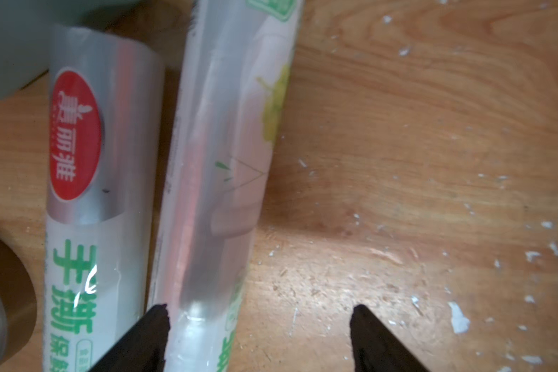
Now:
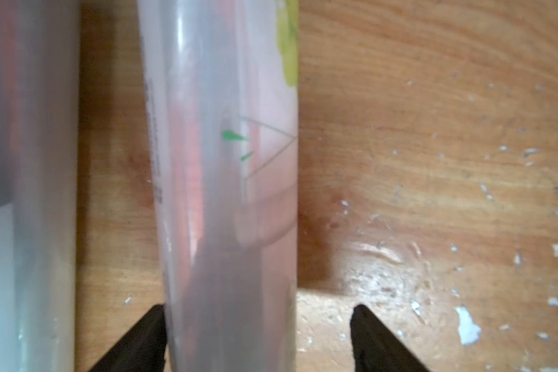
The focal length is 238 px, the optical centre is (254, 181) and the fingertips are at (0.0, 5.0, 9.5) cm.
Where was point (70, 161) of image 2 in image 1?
[152, 181]
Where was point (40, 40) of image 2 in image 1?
[145, 101]
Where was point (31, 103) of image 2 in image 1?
[136, 143]
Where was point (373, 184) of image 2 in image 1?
[378, 201]
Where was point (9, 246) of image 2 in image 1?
[119, 243]
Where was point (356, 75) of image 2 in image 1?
[364, 120]
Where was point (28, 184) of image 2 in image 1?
[129, 199]
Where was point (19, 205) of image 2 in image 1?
[127, 215]
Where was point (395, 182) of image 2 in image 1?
[395, 200]
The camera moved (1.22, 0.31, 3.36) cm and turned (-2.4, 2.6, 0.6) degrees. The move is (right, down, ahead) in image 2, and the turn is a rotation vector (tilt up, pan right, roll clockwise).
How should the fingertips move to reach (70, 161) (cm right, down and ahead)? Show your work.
Same point in image 1: (152, 181)
Lens distortion: small
Without the rotation = (152, 181) rotated by (2.4, -2.6, -0.6) degrees = (139, 172)
Shift in x = 139 - 70 = 69 px
Pixels from centre = 139 - 254 = -115 px
Depth = (focal length * move right - pixels from centre * move ahead) / shift = (238 * 1.22 - (-115) * 3.36) / 69 = (290.36 - (-386.4)) / 69 = 676.76 / 69 = 9.8 cm
Right of the camera = (x - centre x) * depth / focal length = (70 - 254) * 9.8 / 238 = -7.6 cm
Down from the camera = (y - centre y) * depth / focal length = (161 - 181) * 9.8 / 238 = -0.8 cm
From the fingertips = (right, down, depth) - fingertips = (-7.6, -0.8, 9.8) - (0.0, 5.0, 9.5) = (-7.6, -5.8, 0.3) cm
Would closing now pinch that exact spot? no
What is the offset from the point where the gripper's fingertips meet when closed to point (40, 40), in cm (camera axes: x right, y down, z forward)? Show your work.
Same point in image 1: (145, 101)
Lens distortion: small
Without the rotation = (145, 101) rotated by (2.4, -2.6, -0.6) degrees = (129, 89)
Shift in x = 129 - 40 = 89 px
Pixels from centre = 129 - 254 = -125 px
Depth = (focal length * move right - pixels from centre * move ahead) / shift = (238 * 1.22 - (-125) * 3.36) / 89 = (290.36 - (-420)) / 89 = 710.36 / 89 = 8.0 cm
Right of the camera: about -7.3 cm
Down from the camera: about -4.4 cm
From the fingertips = (right, down, depth) - fingertips = (-7.3, -4.4, 8.0) - (0.0, 5.0, 9.5) = (-7.3, -9.4, -1.5) cm
Would closing now pinch that exact spot? no
